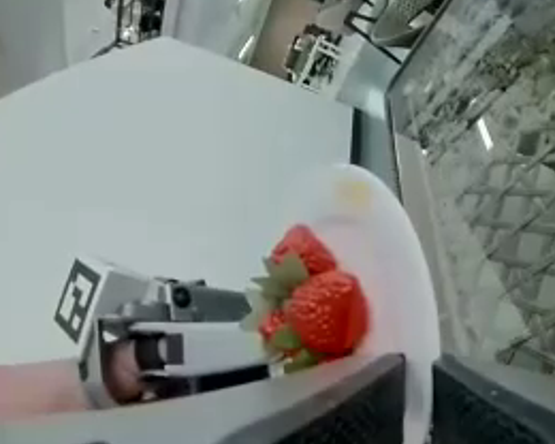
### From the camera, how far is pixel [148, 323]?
~22.6 cm

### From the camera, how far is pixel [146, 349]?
~22.6 cm

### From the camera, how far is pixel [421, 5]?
~75.3 cm

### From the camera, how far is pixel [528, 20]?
~21.9 cm

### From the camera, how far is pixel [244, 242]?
~203.3 cm

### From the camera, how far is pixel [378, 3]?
~202.7 cm

